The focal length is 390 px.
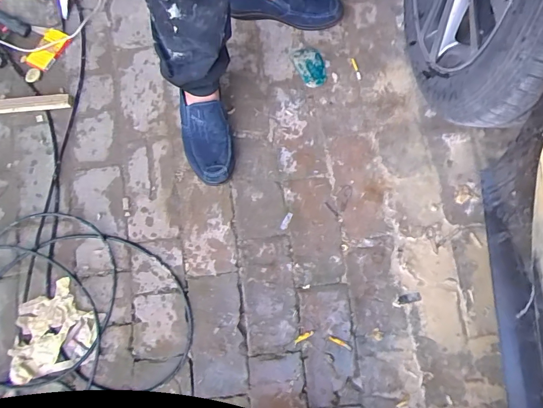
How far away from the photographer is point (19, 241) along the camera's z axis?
0.791m

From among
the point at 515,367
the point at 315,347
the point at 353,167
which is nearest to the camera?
the point at 515,367

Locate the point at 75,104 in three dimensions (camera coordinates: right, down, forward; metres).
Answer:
(-0.429, -0.218, 0.872)

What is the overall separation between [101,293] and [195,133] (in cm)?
36.9

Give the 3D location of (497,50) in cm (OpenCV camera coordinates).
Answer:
(31.4, -21.2, 53.6)

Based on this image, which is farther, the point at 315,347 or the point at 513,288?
the point at 315,347

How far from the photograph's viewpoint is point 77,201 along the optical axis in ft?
2.690

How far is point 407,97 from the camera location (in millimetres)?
896

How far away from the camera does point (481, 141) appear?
2.839ft

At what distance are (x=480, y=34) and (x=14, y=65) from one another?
3.073 feet

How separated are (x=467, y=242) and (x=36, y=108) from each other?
0.952m

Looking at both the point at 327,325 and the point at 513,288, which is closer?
the point at 513,288

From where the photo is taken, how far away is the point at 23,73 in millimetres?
882

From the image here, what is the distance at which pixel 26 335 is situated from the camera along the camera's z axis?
74.8 cm

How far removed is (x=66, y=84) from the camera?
34.41 inches

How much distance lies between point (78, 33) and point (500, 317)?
102.6 cm

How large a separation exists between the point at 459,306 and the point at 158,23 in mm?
769

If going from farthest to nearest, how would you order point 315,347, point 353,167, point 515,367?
point 353,167, point 315,347, point 515,367

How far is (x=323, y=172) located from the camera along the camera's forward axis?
33.94 inches

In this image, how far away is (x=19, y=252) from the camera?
2.582 feet

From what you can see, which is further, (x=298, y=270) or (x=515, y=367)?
(x=298, y=270)

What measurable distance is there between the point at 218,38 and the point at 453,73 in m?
0.420

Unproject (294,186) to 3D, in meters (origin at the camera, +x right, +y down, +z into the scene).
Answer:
(0.050, -0.038, 0.853)
